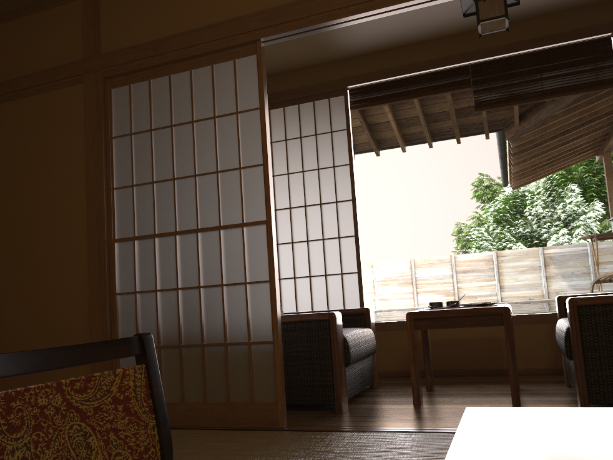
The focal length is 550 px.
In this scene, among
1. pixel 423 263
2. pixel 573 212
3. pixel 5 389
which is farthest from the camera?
pixel 573 212

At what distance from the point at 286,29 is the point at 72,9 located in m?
1.43

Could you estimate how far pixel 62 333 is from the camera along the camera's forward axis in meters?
3.12

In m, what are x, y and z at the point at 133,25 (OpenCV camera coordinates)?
(-0.98, -1.15, 3.15)

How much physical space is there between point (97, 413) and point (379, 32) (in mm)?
3628

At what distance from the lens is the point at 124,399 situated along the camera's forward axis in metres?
1.09

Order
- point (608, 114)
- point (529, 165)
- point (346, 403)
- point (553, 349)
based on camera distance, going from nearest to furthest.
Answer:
1. point (346, 403)
2. point (553, 349)
3. point (608, 114)
4. point (529, 165)

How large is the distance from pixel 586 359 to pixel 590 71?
2.32 metres

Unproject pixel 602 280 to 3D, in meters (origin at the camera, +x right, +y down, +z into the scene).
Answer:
(2.99, 0.51, 5.55)

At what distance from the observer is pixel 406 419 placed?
8.62 feet

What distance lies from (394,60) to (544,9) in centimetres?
110

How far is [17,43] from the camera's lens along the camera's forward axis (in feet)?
11.3

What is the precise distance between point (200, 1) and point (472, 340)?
2.83m

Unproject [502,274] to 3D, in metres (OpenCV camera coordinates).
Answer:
(3.43, 0.77, 9.64)

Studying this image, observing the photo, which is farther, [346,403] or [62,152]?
[62,152]

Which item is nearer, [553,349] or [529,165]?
[553,349]

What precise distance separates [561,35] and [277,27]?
2.26m

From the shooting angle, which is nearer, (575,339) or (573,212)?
(575,339)

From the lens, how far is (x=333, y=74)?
177 inches

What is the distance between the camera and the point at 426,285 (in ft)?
33.0

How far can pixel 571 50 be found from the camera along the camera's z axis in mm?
3955

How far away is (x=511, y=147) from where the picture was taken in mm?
6361

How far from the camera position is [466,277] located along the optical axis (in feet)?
32.3
